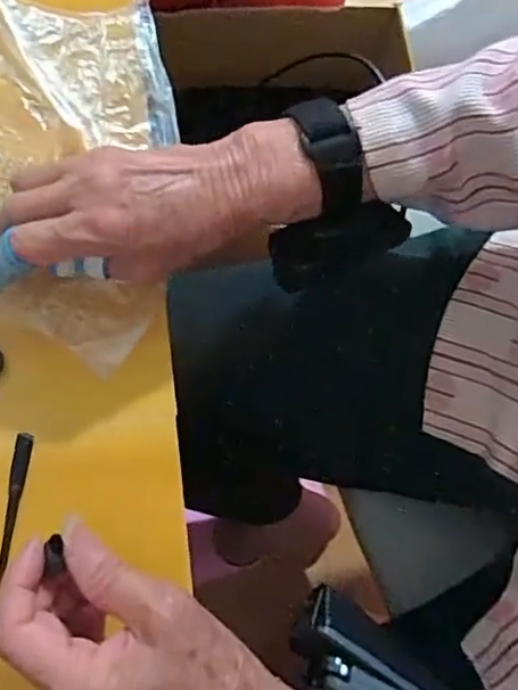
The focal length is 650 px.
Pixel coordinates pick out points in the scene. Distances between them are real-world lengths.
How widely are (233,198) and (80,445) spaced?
152 mm

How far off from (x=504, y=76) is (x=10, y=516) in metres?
0.31

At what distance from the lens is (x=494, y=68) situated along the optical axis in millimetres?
313

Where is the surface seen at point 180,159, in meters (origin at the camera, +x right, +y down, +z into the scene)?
(-0.040, -0.094, 0.310)

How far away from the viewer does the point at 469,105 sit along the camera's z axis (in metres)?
0.31

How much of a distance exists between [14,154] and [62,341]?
4.61 inches

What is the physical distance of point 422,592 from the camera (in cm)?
47.8

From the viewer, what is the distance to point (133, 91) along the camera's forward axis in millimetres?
368

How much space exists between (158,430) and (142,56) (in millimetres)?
221

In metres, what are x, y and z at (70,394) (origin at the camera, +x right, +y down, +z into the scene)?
(-0.103, 0.024, 0.338)

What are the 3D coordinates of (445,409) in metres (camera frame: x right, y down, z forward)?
(0.103, 0.032, 0.407)

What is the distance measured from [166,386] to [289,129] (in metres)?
0.15

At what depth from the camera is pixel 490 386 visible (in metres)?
0.40

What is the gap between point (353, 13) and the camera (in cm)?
69.9

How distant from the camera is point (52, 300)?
0.33 m

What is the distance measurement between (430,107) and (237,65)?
492 mm

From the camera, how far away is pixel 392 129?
31.2 cm

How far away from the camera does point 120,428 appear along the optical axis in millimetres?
344
